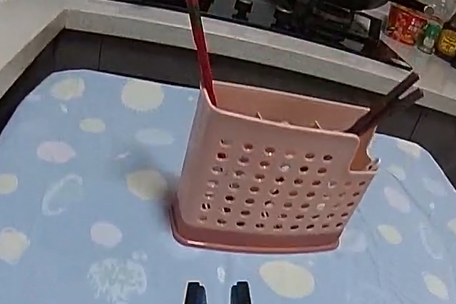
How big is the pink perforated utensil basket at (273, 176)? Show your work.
Physical span ≈ 15.9 cm
Edges: (262, 253), (292, 94)
Span in pixels = sqrt((292 - 262)^2 + (253 - 94)^2) = 162 px
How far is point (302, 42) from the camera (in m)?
0.896
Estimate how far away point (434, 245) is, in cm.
51.4
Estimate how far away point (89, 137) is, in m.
0.519
